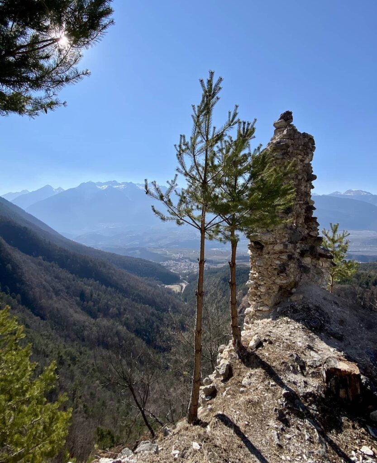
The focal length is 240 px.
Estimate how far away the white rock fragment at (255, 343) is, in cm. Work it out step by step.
Endpoints: (259, 336), (250, 349)
Actual size ≈ 36.9 cm
Size in pixels = √((259 − 250)² + (349 − 336)²) = 16 px
Depth = focal length × actual size ÷ size in pixels = 240 × 36.9 ÷ 16 = 553.5 cm
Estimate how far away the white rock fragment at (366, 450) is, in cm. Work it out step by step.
Endpoints: (361, 446), (373, 456)
Actual size ≈ 20.6 cm
Size in pixels = √((373 − 361)² + (456 − 446)²) = 16 px
Depth = focal length × actual size ÷ size in pixels = 240 × 20.6 ÷ 16 = 309.0 cm
